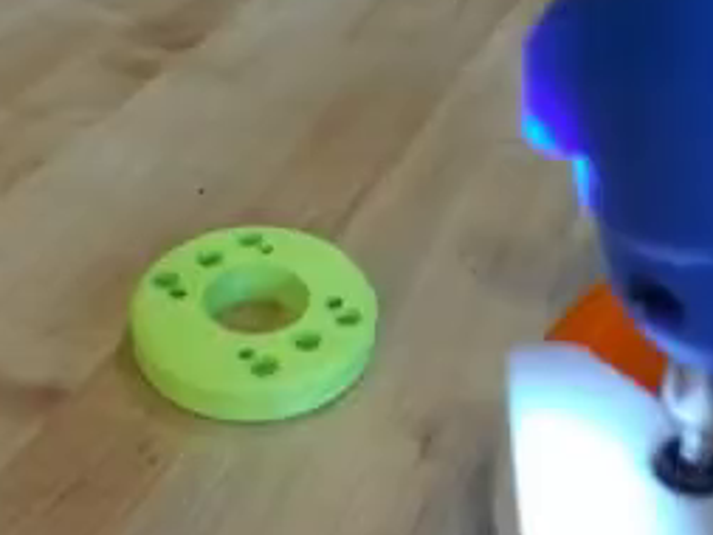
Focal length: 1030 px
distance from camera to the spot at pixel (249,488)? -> Roughly 345mm from the viewpoint.
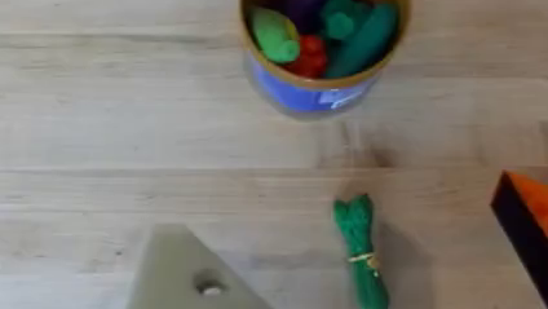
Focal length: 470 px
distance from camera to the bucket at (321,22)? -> Roughly 422mm from the viewpoint.
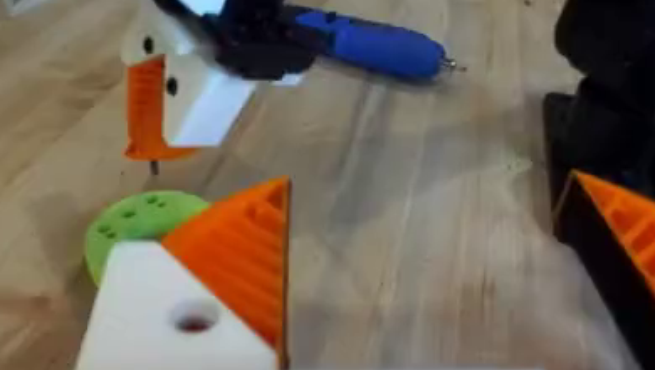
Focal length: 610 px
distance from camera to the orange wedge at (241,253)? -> Roughly 155mm from the viewpoint.
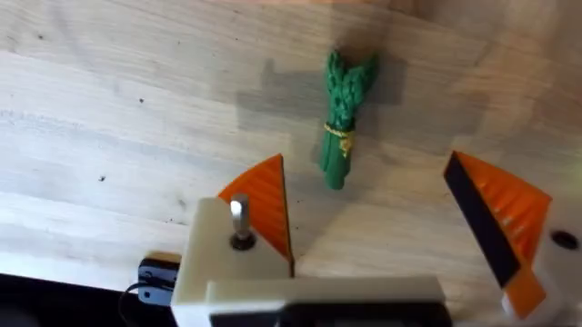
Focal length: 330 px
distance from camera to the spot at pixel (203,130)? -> Roughly 258mm from the viewpoint.
